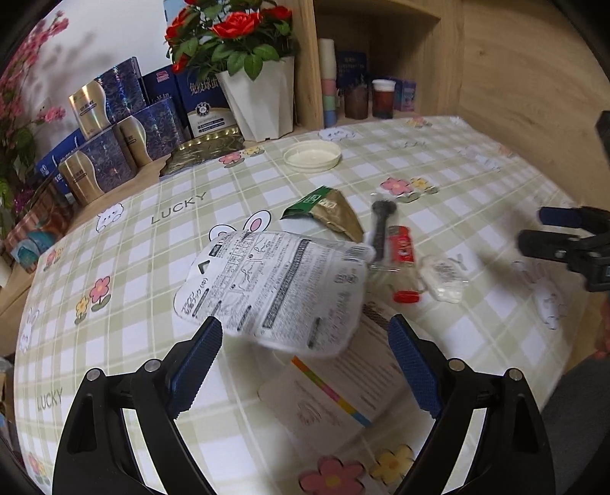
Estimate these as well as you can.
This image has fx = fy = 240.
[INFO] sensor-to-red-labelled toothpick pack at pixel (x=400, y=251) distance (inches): 7.9
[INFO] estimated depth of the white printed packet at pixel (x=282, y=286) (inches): 6.6
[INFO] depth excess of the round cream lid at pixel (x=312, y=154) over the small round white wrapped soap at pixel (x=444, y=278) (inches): 7.4
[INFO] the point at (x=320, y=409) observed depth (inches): 4.7
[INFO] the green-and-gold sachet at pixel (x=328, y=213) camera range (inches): 7.9
